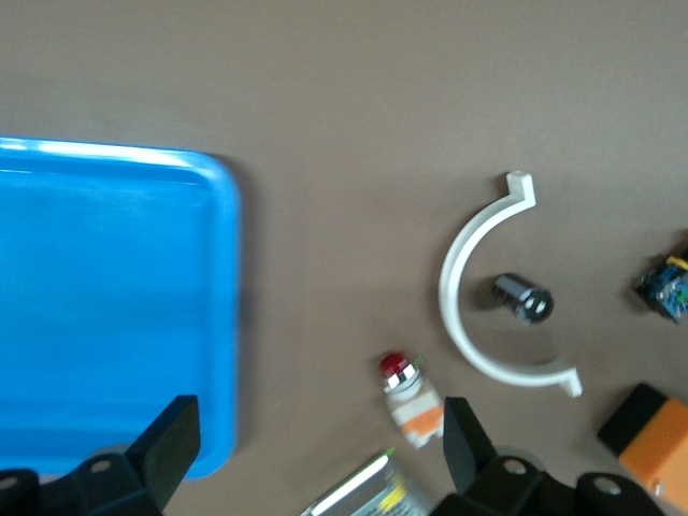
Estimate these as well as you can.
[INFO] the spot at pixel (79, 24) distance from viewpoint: 11.6 inches.
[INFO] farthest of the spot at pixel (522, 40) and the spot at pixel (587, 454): The spot at pixel (587, 454).
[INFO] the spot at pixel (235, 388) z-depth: 14.2 inches.
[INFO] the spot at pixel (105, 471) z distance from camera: 4.0 inches.
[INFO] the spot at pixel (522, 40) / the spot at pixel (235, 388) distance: 14.4 inches.
